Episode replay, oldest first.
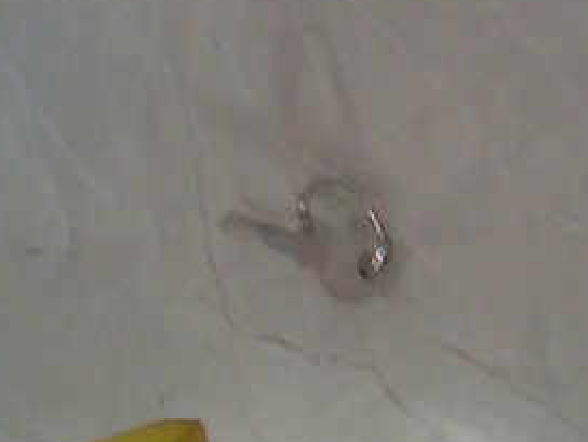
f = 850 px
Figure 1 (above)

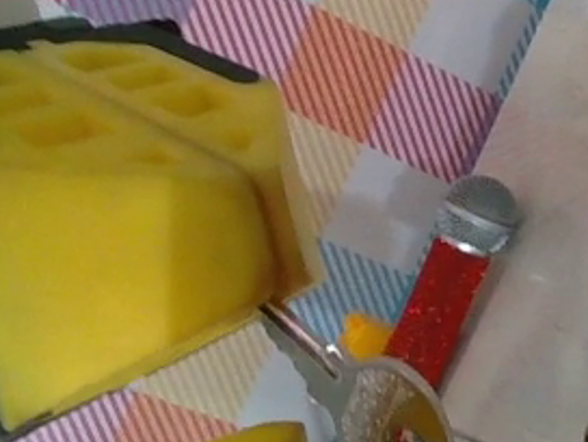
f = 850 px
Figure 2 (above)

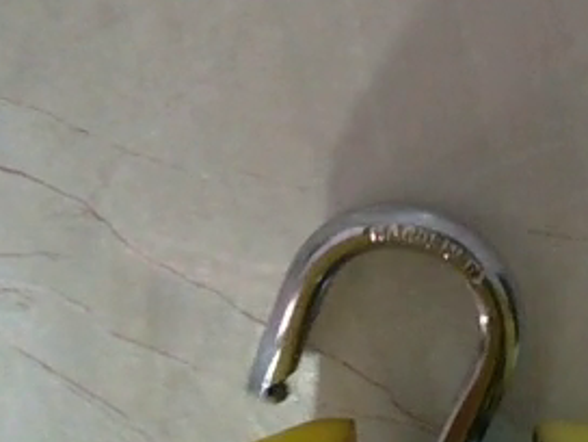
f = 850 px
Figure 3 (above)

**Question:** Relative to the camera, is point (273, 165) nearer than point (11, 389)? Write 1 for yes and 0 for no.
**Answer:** 1

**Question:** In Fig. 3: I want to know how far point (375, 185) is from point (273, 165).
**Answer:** 0.5 in

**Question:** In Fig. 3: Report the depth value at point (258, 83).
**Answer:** 3.7 in

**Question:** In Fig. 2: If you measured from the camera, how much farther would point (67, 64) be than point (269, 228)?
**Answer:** 1.4 in

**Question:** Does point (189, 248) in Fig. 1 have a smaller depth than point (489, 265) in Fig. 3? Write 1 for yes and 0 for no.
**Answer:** 0

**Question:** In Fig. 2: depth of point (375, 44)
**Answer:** 27.9 in

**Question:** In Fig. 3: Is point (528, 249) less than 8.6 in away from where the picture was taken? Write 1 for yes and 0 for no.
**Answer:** 1

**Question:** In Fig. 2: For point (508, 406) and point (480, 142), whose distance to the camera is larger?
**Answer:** Point (480, 142)

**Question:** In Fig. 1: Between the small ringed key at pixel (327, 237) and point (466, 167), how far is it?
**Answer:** 1.3 in

